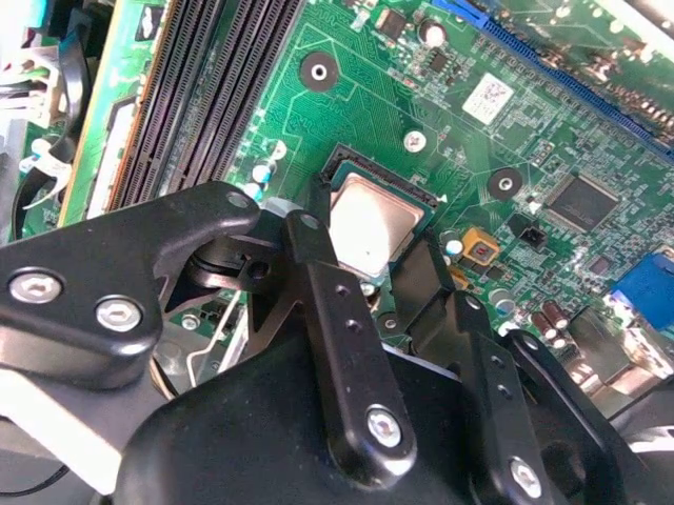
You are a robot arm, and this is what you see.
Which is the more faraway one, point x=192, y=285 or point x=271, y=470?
Point x=192, y=285
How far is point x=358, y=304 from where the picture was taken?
About 8.7 centimetres
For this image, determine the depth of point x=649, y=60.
About 6.8 centimetres
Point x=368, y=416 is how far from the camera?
About 6.4 centimetres
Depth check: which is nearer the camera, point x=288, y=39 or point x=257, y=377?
Point x=257, y=377
